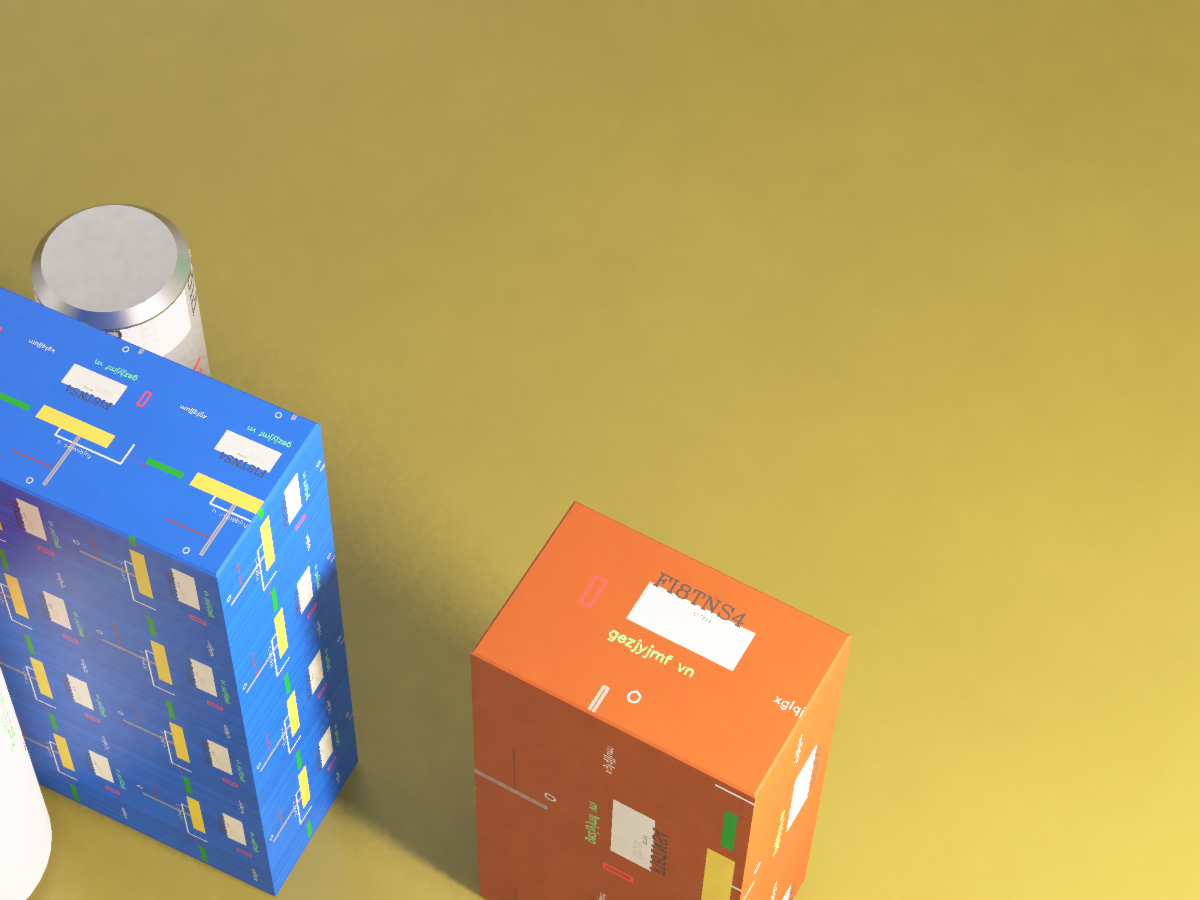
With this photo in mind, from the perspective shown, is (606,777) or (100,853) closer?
(606,777)

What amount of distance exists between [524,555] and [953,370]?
7.28 inches

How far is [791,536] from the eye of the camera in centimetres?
101.7

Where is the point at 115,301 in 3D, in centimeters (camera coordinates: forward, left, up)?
(90.4, 15.9, 4.9)

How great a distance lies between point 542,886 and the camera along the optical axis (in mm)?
899

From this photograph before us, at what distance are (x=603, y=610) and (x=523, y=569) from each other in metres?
0.205

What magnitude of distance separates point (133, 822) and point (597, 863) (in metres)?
0.176

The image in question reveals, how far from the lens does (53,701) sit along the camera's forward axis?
0.887 metres

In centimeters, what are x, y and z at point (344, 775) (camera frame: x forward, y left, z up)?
(95.2, 8.8, -11.3)

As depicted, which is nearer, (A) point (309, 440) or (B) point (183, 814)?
(A) point (309, 440)

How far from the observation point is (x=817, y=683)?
0.792 meters

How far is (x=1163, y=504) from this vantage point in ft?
3.375

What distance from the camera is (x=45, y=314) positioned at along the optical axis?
80.6 cm

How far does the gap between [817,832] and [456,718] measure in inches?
5.23

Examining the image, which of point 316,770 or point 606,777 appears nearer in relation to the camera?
point 606,777

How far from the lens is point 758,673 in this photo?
0.793m

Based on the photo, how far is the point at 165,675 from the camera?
0.828 meters

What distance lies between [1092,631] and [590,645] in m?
0.270

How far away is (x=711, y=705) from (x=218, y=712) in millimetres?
154

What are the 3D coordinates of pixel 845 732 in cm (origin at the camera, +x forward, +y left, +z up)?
(97.2, -8.7, -10.0)

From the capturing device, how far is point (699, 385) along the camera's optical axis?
3.460ft
